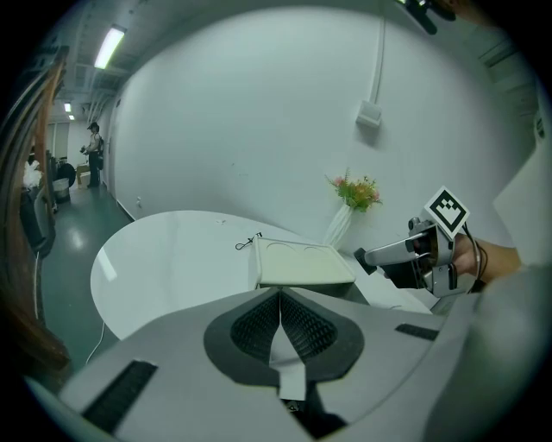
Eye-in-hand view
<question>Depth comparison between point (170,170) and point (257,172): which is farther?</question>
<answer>Point (170,170)</answer>
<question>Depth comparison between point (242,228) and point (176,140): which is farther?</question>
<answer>Point (176,140)</answer>
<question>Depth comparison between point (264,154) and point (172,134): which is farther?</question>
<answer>Point (172,134)</answer>
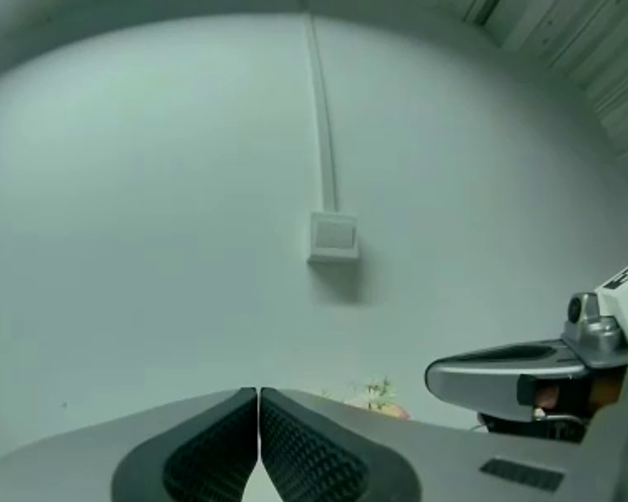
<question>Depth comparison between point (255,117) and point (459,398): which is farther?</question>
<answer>Point (255,117)</answer>
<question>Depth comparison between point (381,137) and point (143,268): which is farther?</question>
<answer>Point (381,137)</answer>
